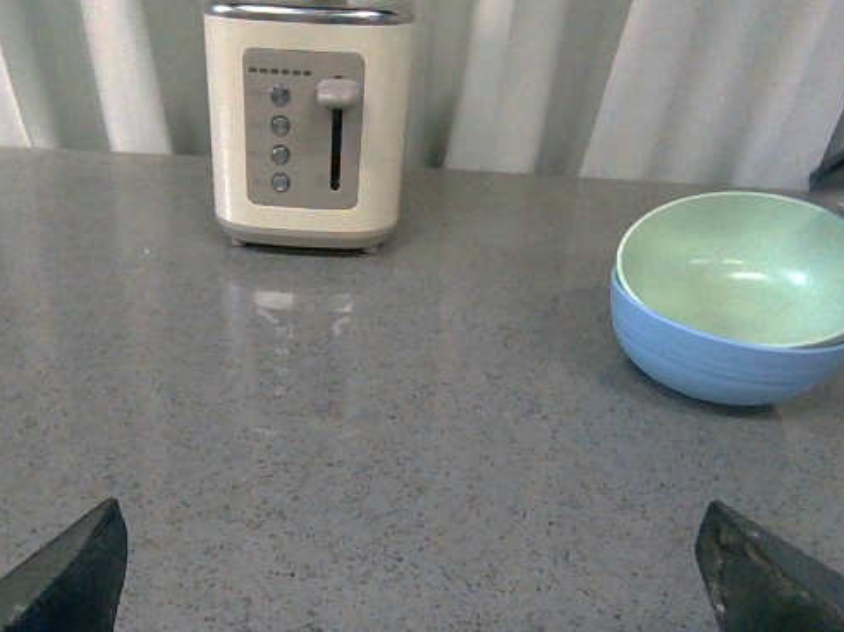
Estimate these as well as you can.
the blue bowl seen at (714, 370) z-depth: 34.6 centimeters
fingertip-to-green bowl seen at (760, 268) distance: 41.6 centimeters
the blue bowl seen at (714, 370) left-right relation to gripper: right
